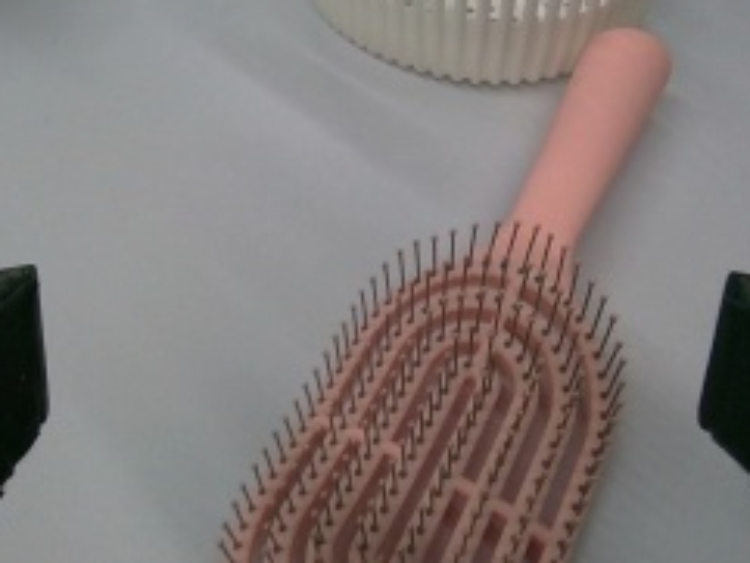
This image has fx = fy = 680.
Query: the pink handle, width
Result: It's about 2.4 cm across.
Query: Report the depth value at the hairbrush located at (412, 502).
Result: Maybe 15.9 cm.
Query: Quick one: depth of the pink handle?
Result: It's roughly 21.8 cm from the lens.
